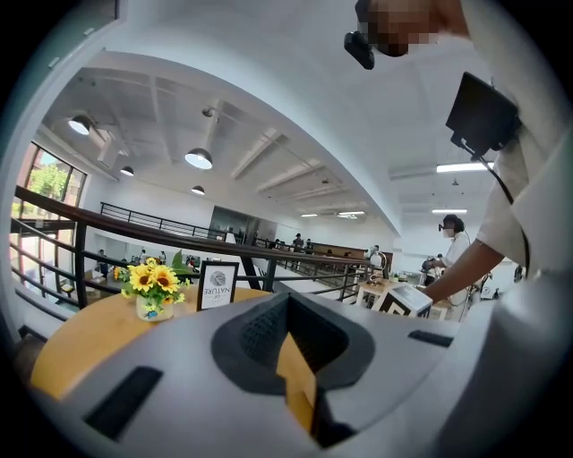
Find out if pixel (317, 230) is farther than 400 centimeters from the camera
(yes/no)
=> yes
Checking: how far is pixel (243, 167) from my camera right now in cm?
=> 429 centimeters
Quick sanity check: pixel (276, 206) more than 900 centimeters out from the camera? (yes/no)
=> no
